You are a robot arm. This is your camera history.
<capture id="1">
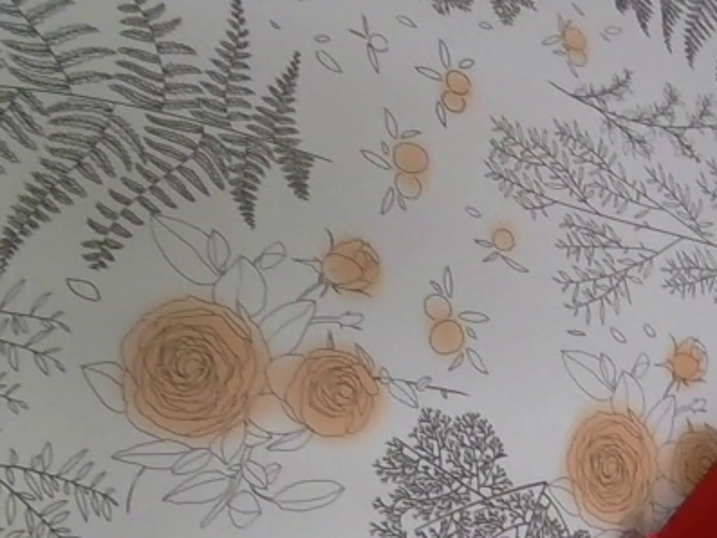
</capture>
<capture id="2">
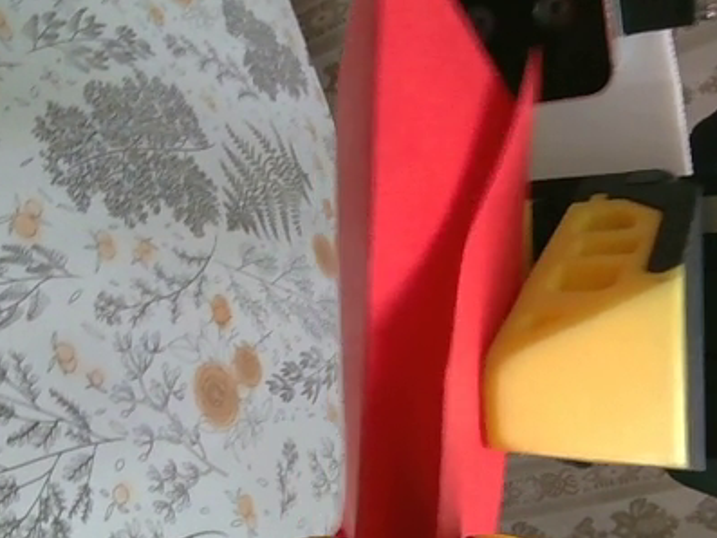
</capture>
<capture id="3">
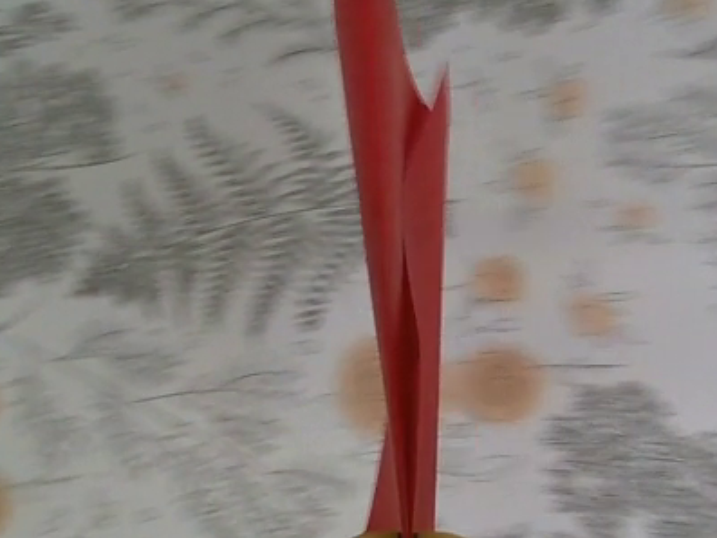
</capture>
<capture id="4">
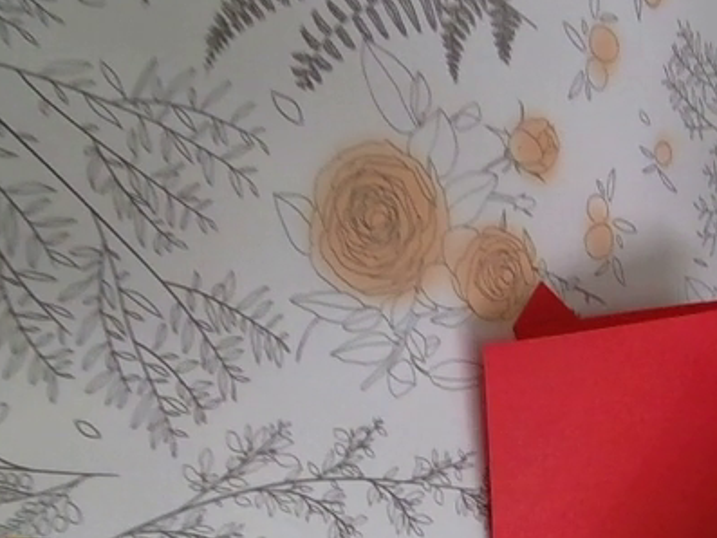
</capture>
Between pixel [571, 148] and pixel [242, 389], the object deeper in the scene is pixel [571, 148].
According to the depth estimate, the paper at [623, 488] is 20.0 centimetres from the camera.
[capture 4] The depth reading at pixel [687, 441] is 20.1 centimetres.
